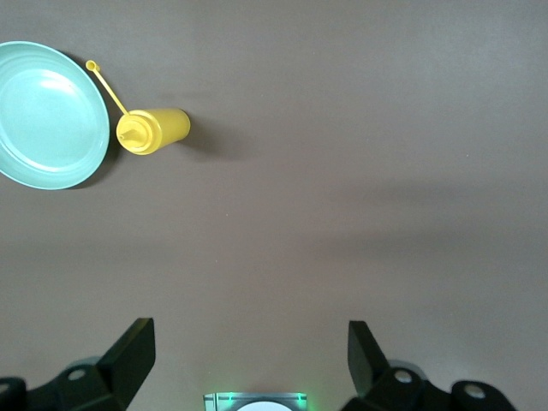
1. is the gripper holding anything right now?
no, its black fingers are open with nothing between them.
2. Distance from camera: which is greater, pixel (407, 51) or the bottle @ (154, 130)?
Pixel (407, 51).
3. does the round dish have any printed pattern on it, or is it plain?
it's plain, with a smooth, shiny surface and no printed pattern.
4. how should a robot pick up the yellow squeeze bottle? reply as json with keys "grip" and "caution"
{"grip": "close the fingers gently around the sides of the body", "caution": "don't squeeze hard, since it could deform or squirt out anything inside"}
